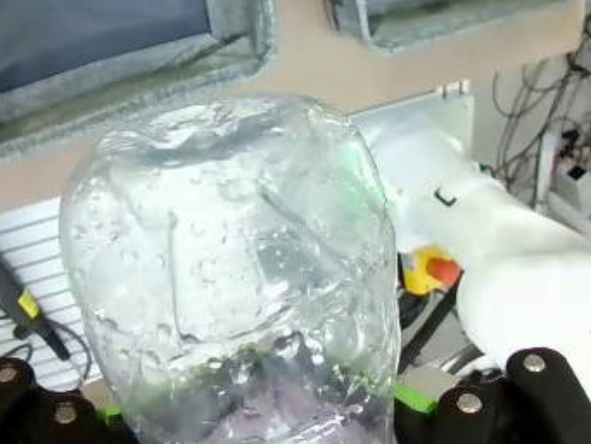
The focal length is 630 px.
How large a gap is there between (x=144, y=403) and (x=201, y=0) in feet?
1.613

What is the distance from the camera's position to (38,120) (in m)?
0.508

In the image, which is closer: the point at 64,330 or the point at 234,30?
the point at 234,30

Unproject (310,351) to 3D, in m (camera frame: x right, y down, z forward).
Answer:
(0.003, 0.023, 0.110)

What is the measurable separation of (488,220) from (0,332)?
0.660 meters

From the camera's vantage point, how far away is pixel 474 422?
0.107m

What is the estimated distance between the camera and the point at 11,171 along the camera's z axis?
1.835ft

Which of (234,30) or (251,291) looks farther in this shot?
(234,30)

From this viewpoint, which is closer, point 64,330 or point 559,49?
point 559,49

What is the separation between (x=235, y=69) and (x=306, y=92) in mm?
130

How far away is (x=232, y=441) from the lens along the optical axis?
10.9cm

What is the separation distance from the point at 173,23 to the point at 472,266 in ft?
1.381

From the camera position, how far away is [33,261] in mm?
790

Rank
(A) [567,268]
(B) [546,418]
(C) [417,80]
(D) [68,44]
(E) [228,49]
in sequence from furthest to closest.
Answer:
1. (C) [417,80]
2. (A) [567,268]
3. (E) [228,49]
4. (D) [68,44]
5. (B) [546,418]

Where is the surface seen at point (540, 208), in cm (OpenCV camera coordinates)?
(92.0, -3.7, 224.1)

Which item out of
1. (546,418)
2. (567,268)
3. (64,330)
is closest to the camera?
(546,418)

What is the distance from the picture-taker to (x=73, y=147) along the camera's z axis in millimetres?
573

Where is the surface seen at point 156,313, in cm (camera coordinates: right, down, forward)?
(-2.4, 1.6, 10.6)

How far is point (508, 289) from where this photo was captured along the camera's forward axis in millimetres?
639

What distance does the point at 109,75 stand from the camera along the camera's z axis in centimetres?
54.2

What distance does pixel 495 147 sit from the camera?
208.9 cm

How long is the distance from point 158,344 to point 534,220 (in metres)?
0.669

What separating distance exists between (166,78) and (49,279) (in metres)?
0.415
